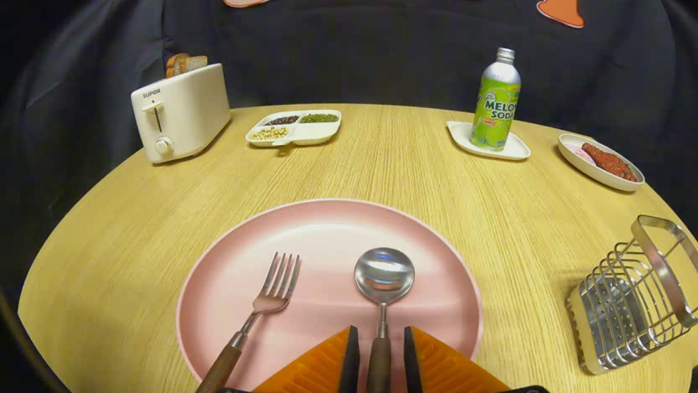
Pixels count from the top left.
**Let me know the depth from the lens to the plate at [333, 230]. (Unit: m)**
0.238 metres.

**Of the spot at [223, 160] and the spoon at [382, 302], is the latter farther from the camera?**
No.

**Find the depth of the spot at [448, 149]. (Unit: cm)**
40.8 centimetres.

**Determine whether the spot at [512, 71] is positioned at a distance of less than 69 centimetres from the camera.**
Yes.

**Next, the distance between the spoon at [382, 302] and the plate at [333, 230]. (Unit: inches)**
3.5 inches.

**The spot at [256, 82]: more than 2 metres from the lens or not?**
No.

